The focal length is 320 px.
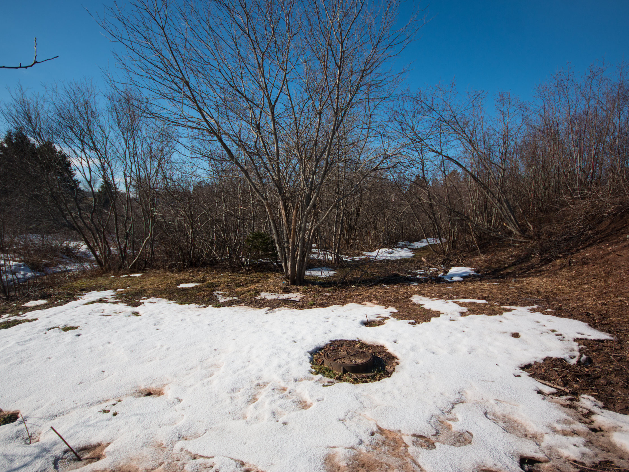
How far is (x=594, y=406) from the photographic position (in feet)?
7.69

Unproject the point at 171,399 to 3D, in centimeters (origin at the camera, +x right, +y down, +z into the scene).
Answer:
(-117, 133, 258)

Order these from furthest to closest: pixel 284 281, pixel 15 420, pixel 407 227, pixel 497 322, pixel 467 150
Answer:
1. pixel 407 227
2. pixel 467 150
3. pixel 284 281
4. pixel 497 322
5. pixel 15 420

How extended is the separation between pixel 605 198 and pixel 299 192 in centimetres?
705

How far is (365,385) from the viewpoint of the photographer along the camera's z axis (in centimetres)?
275

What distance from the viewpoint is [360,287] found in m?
6.56

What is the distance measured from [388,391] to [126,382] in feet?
7.65

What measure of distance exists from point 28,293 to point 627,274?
419 inches

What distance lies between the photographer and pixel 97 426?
2.23m

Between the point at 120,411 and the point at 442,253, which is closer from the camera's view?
the point at 120,411

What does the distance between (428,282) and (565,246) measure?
313 centimetres

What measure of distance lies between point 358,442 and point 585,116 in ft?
35.9

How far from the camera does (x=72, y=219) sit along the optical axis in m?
8.99

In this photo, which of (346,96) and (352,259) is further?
(352,259)

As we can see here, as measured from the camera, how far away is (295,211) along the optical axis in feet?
20.7

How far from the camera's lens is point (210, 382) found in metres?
2.85

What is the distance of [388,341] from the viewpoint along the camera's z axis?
3.67 metres

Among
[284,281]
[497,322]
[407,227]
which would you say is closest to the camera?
[497,322]

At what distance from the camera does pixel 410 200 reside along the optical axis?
11.0 m

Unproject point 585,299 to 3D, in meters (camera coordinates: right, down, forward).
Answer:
(3.86, 0.91, 4.58)

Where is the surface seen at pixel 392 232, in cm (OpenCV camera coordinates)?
(387, -17, 1593)

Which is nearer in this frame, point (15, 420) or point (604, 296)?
point (15, 420)

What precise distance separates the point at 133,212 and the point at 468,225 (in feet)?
35.9
